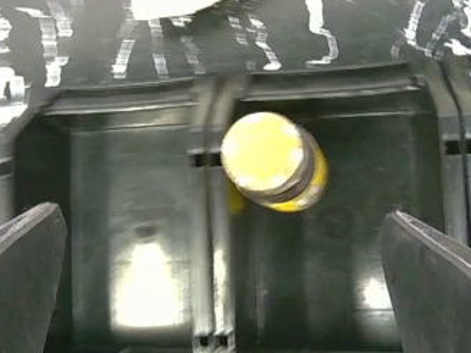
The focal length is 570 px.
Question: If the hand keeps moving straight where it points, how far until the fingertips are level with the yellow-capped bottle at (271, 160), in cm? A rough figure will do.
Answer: 5 cm

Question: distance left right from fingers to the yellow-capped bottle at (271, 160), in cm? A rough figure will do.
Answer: 2 cm right

